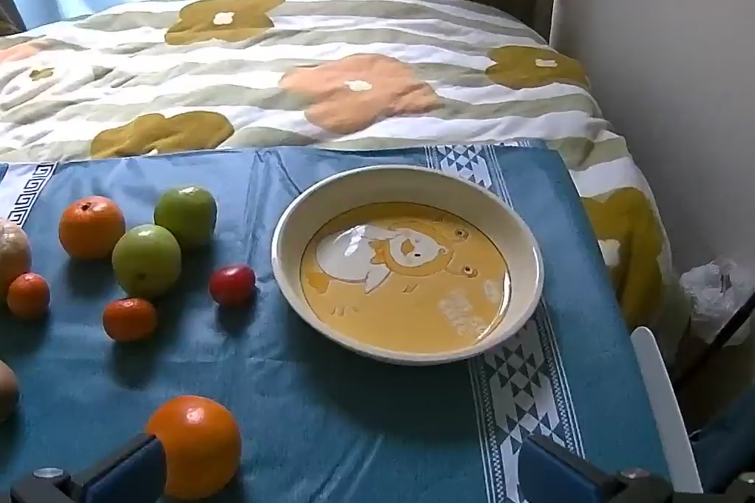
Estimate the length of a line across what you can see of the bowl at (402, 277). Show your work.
Actual span ~ 19.7 cm
Edge pixels: (272, 264), (542, 264)
Span in pixels = 542 - 272 = 270 px
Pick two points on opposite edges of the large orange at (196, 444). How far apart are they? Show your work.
Actual span ~ 5.8 cm
Edge pixels: (181, 396), (213, 494)
Span in pixels = sqrt((213 - 181)**2 + (494 - 396)**2) = 103 px
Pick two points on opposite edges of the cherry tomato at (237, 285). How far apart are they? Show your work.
Actual span ~ 3.3 cm
Edge pixels: (209, 285), (255, 285)
Span in pixels = 255 - 209 = 46 px
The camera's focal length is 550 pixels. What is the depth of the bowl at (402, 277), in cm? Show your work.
Depth = focal length * actual span / span in pixels = 550 * 19.7 / 270 = 40.1 cm
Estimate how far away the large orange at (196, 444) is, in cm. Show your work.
Depth = focal length * actual span / span in pixels = 550 * 5.8 / 103 = 31.0 cm
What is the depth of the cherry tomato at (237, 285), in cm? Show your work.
Depth = focal length * actual span / span in pixels = 550 * 3.3 / 46 = 39.5 cm
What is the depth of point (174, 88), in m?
0.973
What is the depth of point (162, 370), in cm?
36.6
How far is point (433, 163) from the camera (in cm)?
51.9
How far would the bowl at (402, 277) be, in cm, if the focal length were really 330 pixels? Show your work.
Depth = focal length * actual span / span in pixels = 330 * 19.7 / 270 = 24.1 cm
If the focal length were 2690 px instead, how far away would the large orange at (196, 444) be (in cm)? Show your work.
Depth = focal length * actual span / span in pixels = 2690 * 5.8 / 103 = 151.5 cm
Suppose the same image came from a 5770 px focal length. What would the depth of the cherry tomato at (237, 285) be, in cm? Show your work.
Depth = focal length * actual span / span in pixels = 5770 * 3.3 / 46 = 413.9 cm
